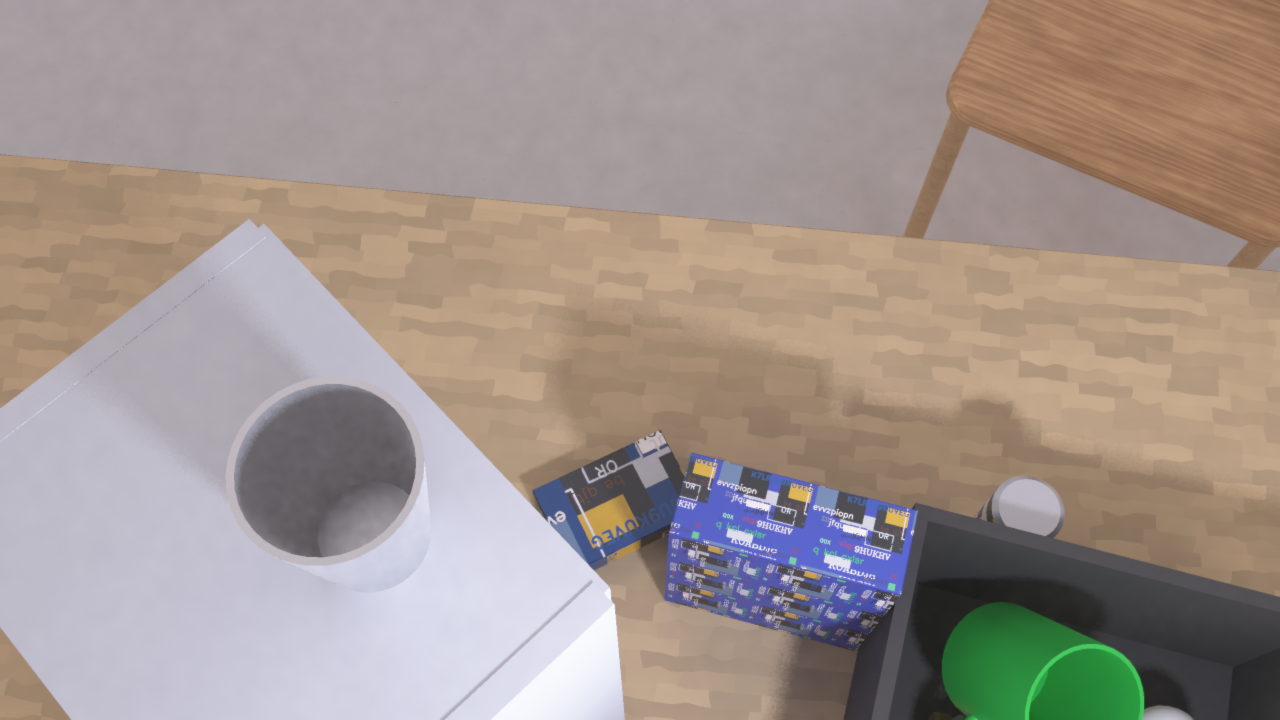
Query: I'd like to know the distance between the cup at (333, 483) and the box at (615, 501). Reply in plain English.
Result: Best guess: 0.55 metres.
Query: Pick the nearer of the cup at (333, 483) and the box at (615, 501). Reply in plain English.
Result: Going with the cup.
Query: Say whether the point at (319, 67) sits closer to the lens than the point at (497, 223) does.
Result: no
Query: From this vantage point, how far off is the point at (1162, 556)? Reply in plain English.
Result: The depth is 1.11 metres.
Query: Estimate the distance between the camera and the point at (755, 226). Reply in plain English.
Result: Roughly 1.22 metres from the viewpoint.
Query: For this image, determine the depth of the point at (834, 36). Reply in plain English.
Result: Somewhere near 2.19 metres.
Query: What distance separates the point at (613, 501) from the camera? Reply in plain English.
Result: Depth: 1.10 metres.
